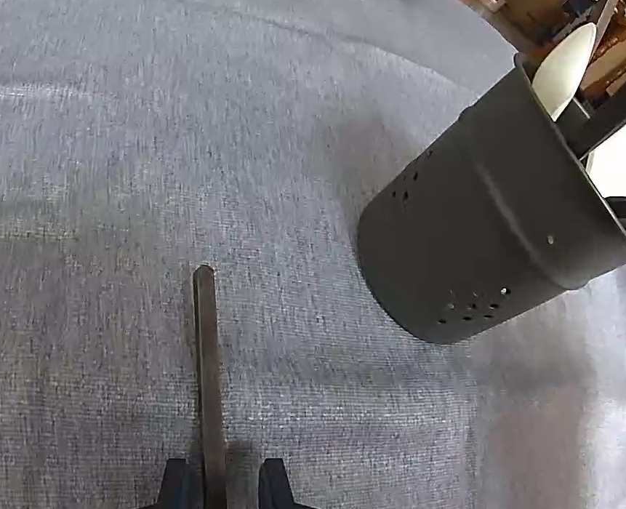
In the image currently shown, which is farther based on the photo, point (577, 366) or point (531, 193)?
point (577, 366)

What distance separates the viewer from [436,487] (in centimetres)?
15.3

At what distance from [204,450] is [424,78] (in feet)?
0.979

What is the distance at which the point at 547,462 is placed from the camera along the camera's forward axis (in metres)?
0.196

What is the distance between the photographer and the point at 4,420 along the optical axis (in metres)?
0.093

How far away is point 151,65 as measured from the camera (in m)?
0.185

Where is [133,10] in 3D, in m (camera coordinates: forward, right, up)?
(0.203, -0.086, 0.138)

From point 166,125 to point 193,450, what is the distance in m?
0.125

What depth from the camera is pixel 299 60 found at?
241mm

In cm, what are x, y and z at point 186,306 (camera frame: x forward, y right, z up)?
(13.7, -4.0, -1.6)

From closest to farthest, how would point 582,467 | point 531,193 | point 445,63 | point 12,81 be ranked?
point 531,193, point 12,81, point 582,467, point 445,63

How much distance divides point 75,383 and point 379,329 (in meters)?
0.112

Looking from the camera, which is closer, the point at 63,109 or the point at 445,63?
the point at 63,109

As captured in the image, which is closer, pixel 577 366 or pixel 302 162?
pixel 302 162

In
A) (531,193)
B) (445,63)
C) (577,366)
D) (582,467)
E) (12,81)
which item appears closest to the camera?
(531,193)

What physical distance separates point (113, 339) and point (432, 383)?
0.406 feet

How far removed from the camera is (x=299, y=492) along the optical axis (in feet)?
0.410

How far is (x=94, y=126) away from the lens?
0.154 m

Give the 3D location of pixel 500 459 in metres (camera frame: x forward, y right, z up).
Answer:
(0.177, 0.091, -0.087)

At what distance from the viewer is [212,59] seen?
0.206 metres

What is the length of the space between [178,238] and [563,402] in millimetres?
228

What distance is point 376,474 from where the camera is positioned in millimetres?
142
